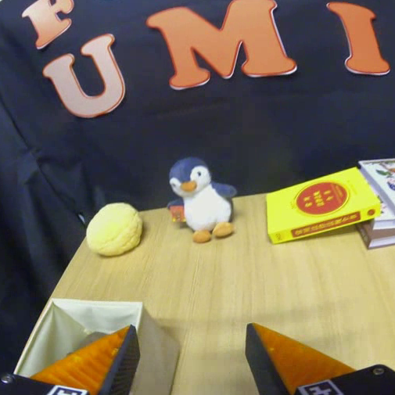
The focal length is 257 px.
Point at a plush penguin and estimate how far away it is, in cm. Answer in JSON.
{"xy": [201, 200], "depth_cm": 62.5}
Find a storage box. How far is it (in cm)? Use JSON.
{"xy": [86, 325], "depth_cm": 43.2}
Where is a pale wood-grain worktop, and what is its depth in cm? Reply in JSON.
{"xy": [305, 287], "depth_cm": 45.3}
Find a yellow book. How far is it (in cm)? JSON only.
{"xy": [322, 204], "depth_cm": 52.8}
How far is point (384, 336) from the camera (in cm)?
30.6
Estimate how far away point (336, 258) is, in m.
0.475
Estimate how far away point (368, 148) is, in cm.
62.1
